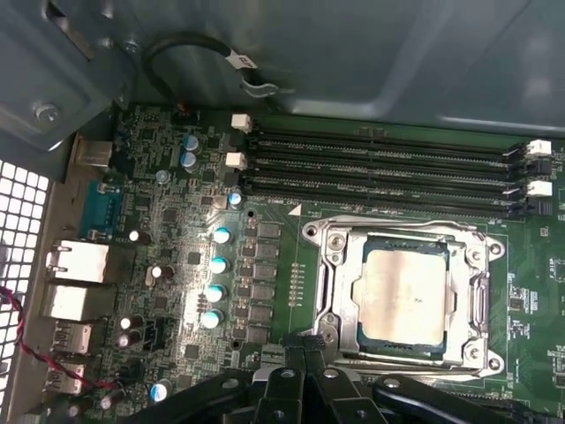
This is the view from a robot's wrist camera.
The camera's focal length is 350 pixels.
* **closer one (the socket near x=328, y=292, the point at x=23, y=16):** point at x=23, y=16
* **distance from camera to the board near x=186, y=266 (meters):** 0.183
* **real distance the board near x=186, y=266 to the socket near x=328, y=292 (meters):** 0.075
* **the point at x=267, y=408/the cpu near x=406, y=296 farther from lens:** cpu near x=406, y=296
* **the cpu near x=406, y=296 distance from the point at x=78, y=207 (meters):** 0.167
